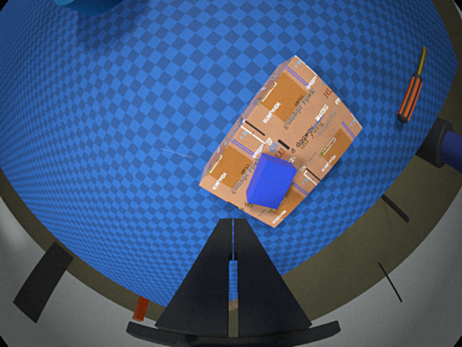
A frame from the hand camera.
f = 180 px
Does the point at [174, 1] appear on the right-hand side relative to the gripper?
no

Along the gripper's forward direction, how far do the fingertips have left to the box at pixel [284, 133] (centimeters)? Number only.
2.5

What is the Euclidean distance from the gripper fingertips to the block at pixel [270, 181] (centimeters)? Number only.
3.7

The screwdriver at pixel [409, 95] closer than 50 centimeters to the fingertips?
yes

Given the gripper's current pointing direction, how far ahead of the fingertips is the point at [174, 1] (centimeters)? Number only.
6.4

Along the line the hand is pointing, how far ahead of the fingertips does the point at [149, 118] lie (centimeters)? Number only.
6.5

